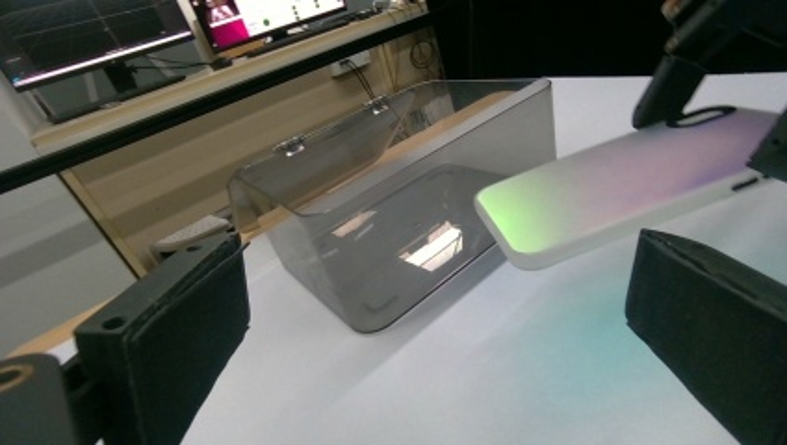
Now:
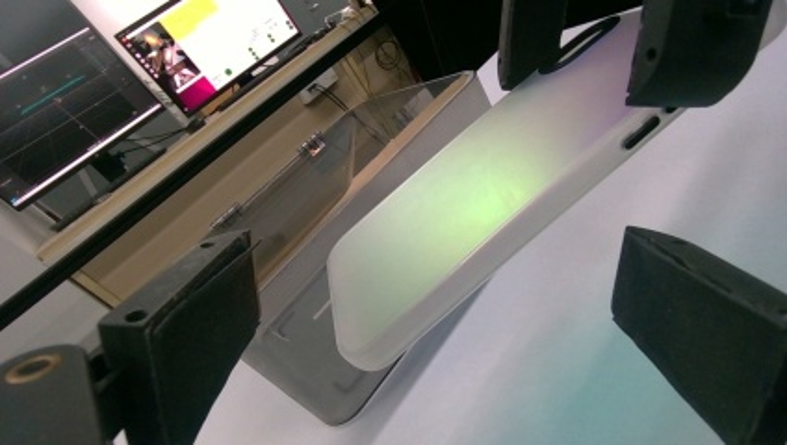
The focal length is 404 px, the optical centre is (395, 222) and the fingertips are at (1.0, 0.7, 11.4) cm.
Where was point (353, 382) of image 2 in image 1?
[382, 305]
